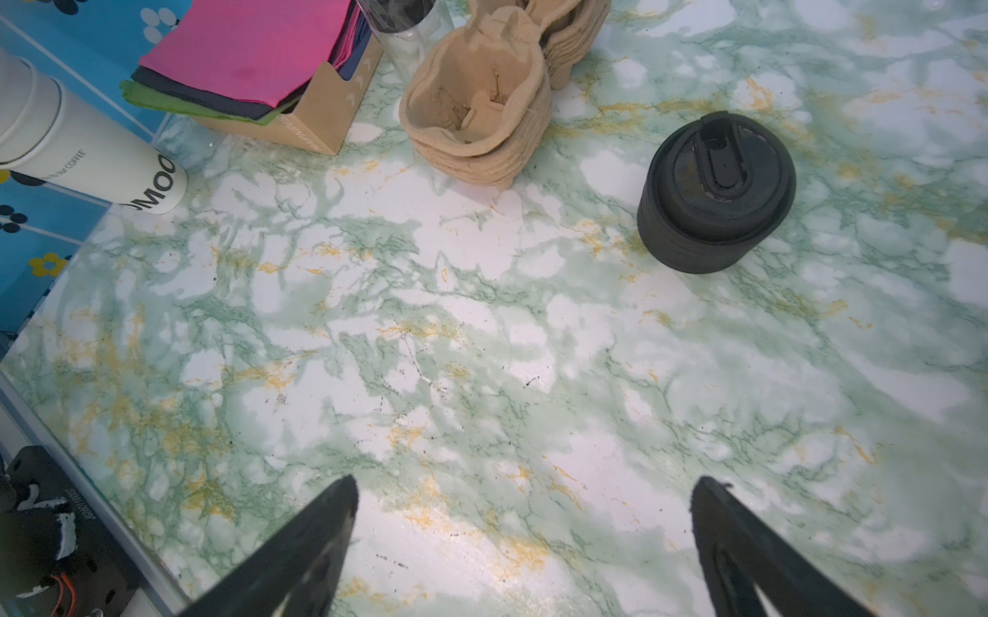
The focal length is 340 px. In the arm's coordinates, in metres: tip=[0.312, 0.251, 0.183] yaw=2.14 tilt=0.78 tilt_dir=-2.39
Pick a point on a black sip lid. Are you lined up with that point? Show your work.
Black sip lid: pixel (718, 194)
Where the gripper would land if it went straight down: (558, 441)
Offset right in the picture ≈ 0.108 m
Offset up in the picture ≈ 0.141 m
Picture right, in the arm's axes = (cos(yaw), sin(yaw)) = (cos(2.14), sin(2.14)) = (-0.539, 0.842)
Picture up, in the arm's axes = (-sin(yaw), cos(yaw)) = (-0.842, -0.539)
Move = offset right * picture right + offset up * picture up = 0.108 * (-0.539, 0.842) + 0.141 * (-0.842, -0.539) = (-0.177, 0.015) m
Target = tip + move = (0.312, 0.251) + (-0.177, 0.015) = (0.135, 0.266) m
Distance to move = sqrt((-0.177)^2 + 0.015^2) = 0.178 m
Lined up (within 0.02 m)? 0.178 >= 0.02, so no
